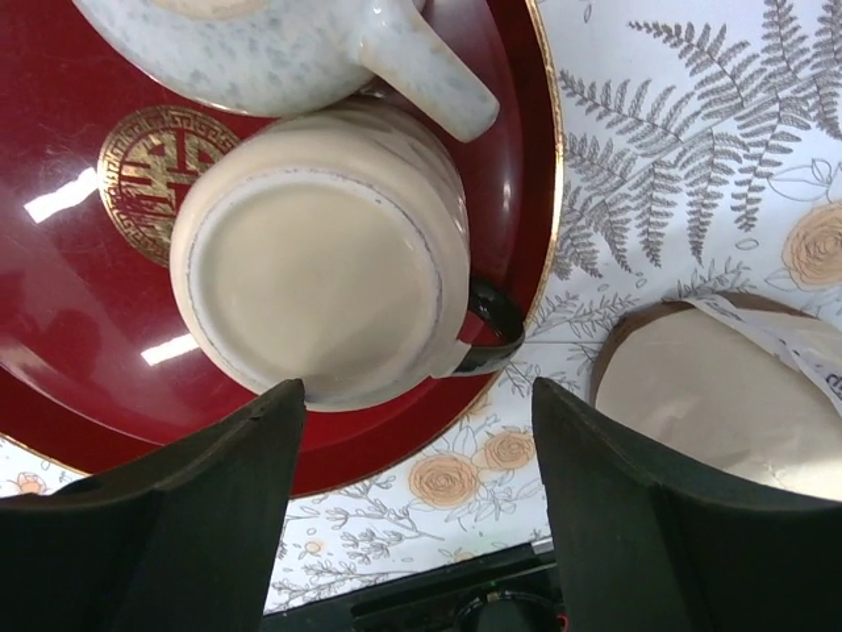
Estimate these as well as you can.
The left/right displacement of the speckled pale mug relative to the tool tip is 0.035 metres left.
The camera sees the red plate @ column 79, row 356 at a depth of 0.252 metres.
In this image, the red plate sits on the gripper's left.
